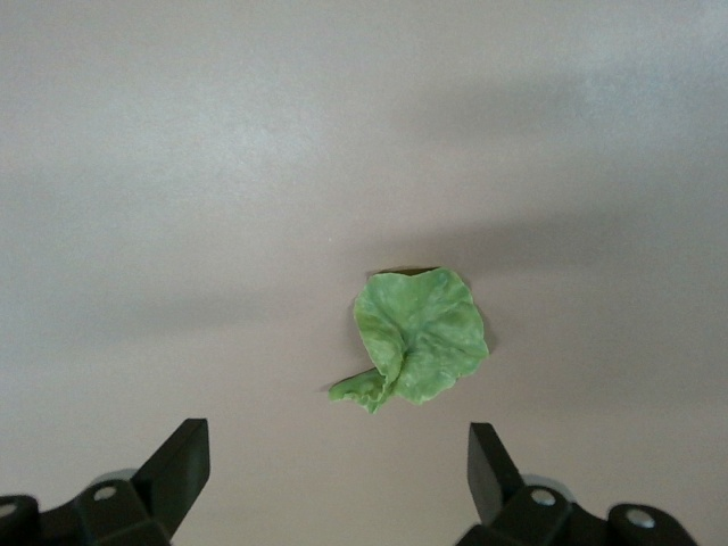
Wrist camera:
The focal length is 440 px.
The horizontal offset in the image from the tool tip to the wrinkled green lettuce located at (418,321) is 2 in right.
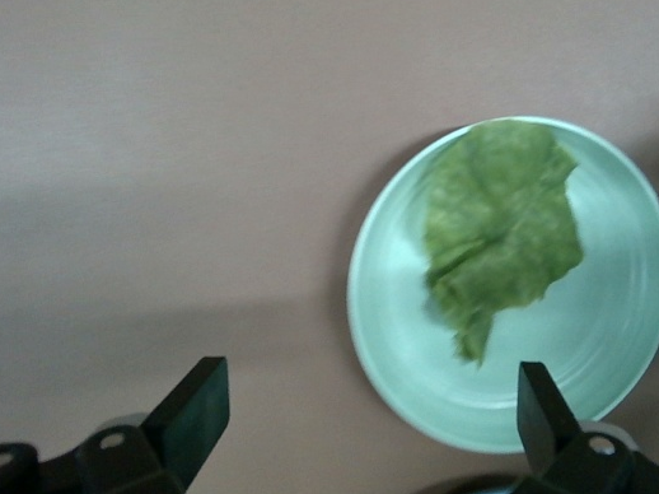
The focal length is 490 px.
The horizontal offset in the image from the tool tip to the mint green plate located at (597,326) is 5 in right.
